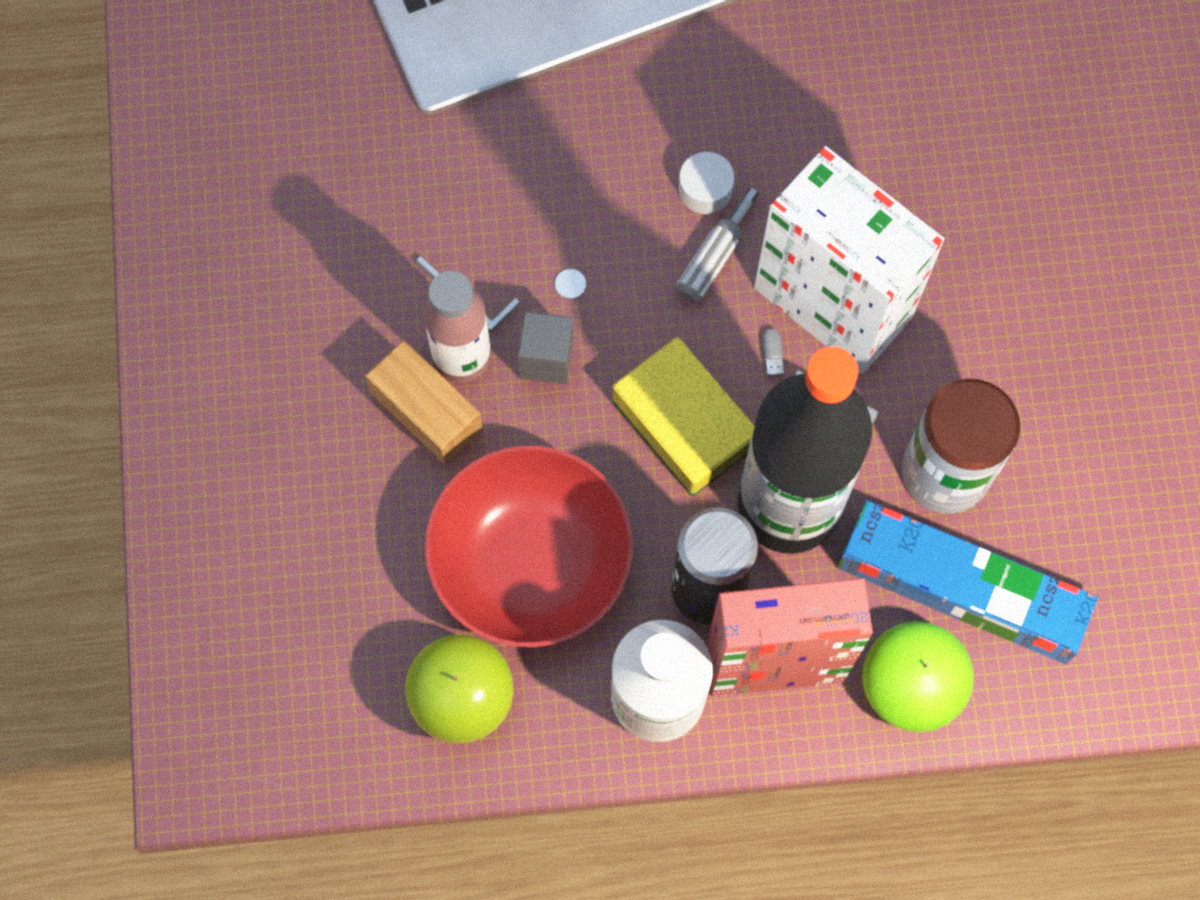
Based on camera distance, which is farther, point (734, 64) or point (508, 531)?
point (734, 64)

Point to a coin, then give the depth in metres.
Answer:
(570, 283), 1.632 metres

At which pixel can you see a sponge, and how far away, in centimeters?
[684, 416], 156.5 centimeters

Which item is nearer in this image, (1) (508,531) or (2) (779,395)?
(2) (779,395)

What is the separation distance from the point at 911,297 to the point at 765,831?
0.757m

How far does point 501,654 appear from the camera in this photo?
1552mm

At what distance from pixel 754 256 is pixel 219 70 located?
1.452ft

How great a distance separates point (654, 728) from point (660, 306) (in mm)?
334

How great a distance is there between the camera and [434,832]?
83.49 inches

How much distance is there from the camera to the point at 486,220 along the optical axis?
164.9 cm

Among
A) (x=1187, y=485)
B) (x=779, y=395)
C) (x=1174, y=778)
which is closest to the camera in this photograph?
(x=779, y=395)

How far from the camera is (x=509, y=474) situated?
5.134ft

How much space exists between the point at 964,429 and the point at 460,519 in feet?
1.200

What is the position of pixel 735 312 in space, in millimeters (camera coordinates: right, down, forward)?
(102, -104, 1628)

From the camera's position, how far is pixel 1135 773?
7.021 feet

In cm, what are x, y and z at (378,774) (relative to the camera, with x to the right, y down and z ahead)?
(-15.7, 22.9, 152.6)

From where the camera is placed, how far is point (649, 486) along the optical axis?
158.8 centimetres

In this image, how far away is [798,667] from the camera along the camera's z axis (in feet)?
4.821

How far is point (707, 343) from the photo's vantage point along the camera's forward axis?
162.1 centimetres
